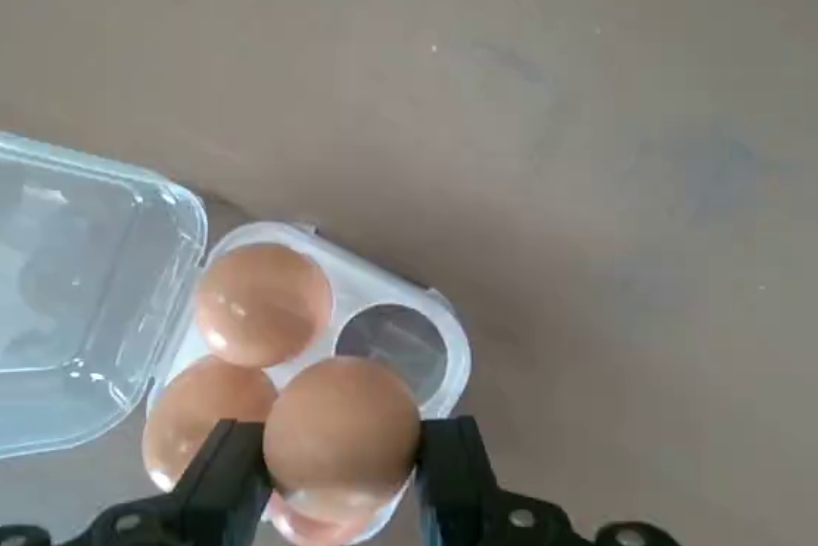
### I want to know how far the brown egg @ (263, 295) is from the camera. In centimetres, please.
About 18.3 centimetres

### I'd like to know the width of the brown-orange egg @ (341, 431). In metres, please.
About 0.034 metres

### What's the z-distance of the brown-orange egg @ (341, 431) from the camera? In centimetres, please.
About 12.3 centimetres

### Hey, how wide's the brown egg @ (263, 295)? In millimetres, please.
About 46 millimetres

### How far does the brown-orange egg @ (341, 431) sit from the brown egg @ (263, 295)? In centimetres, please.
About 7.2 centimetres

